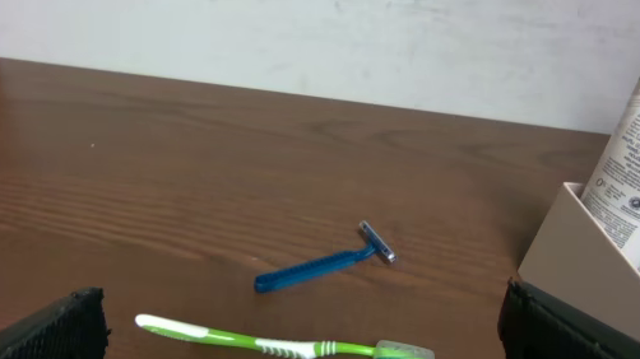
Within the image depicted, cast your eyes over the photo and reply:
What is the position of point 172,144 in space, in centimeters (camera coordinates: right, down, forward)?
(-16.9, -4.0, 46.2)

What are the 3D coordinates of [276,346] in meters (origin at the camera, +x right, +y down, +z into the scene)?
(-0.028, 0.105, 0.263)

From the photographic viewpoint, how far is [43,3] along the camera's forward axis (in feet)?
1.861

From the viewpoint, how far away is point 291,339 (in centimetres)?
27.8

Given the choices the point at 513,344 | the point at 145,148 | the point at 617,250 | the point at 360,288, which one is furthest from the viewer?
the point at 145,148

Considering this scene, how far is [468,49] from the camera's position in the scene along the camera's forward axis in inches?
22.11

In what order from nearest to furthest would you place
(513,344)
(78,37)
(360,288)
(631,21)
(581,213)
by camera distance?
(513,344) < (581,213) < (360,288) < (631,21) < (78,37)

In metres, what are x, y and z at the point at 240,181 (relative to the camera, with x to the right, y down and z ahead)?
(-0.082, 0.002, 0.418)

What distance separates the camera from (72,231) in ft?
1.089

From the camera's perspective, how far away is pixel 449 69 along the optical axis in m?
0.579

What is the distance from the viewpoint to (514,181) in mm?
478

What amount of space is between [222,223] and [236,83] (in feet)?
1.028

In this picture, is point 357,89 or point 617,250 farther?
point 357,89

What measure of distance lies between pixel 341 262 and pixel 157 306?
5.55 inches

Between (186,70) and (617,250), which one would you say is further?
(186,70)

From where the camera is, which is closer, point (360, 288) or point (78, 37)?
point (360, 288)

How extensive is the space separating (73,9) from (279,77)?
0.318 meters

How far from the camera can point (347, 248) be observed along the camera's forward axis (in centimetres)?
35.6

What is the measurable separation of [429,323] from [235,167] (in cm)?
24.5

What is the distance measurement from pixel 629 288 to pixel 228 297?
0.245 meters

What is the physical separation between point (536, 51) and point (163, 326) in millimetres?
552

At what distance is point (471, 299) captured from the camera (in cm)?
32.5

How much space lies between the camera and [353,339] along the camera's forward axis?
284mm
